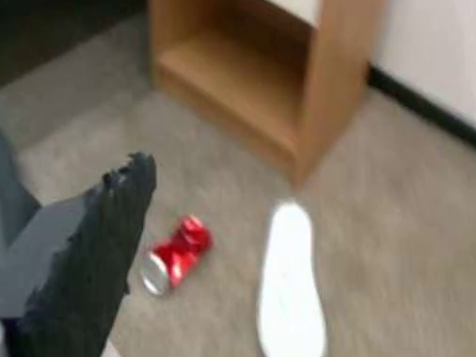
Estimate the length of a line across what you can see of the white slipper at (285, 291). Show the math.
Physical size ≈ 9.9 cm
Opposite edges: (261, 291), (317, 291)
Size in the image = 317 - 261 = 56 px
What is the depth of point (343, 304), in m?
0.798
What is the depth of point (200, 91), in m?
0.994
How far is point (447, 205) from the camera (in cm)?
100.7
